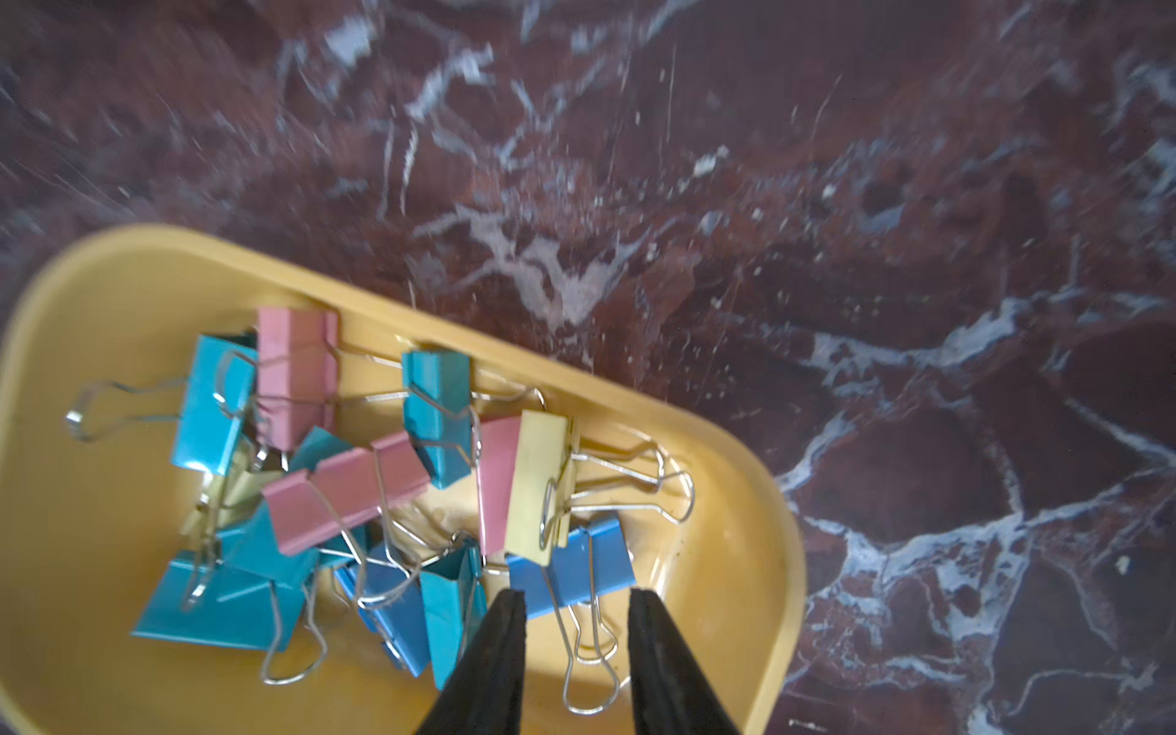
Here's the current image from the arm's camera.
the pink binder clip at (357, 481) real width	0.028 m
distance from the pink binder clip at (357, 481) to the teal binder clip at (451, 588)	0.052 m
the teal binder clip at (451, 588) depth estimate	0.159 m
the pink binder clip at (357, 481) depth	0.155 m
